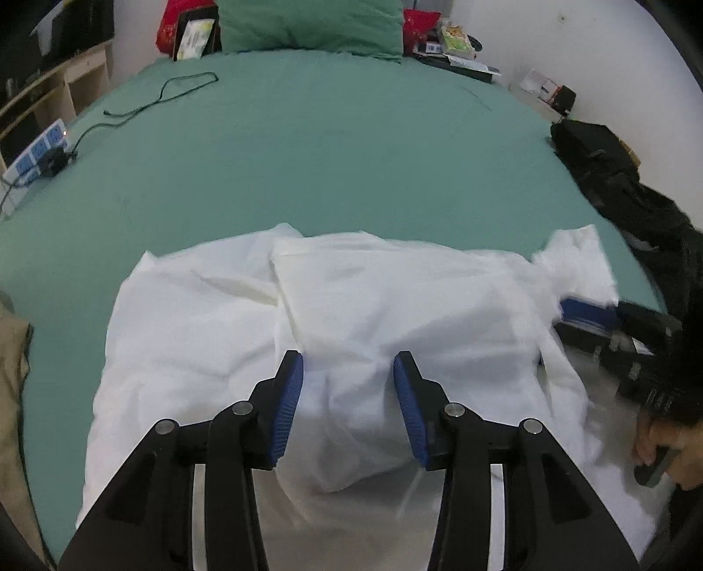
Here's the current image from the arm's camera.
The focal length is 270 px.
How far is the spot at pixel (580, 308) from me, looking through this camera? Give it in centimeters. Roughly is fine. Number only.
12

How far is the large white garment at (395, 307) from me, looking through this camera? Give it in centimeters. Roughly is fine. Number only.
13

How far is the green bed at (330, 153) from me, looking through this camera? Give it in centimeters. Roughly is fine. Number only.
24

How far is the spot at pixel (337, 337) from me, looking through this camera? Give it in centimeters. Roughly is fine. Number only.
12

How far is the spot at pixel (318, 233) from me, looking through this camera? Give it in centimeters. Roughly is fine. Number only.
18

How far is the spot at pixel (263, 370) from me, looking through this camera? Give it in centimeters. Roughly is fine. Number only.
12

